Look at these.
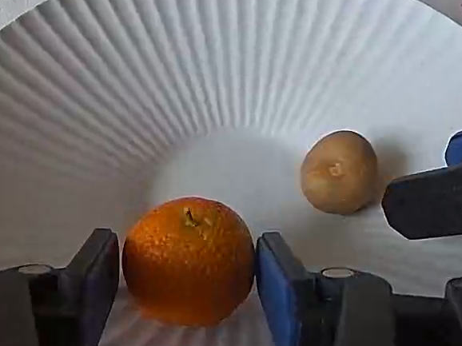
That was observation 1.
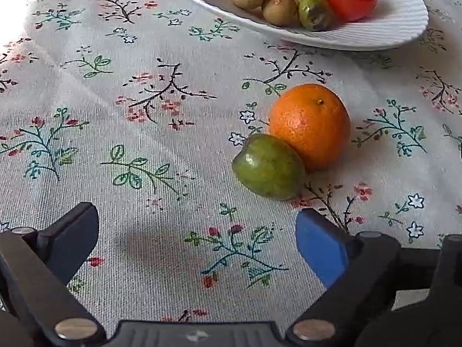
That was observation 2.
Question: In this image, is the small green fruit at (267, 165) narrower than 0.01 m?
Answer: No.

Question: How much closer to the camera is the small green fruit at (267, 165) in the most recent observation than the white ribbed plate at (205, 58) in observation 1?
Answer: 0.066 m.

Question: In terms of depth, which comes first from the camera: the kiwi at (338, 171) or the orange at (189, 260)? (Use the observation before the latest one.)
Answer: The orange.

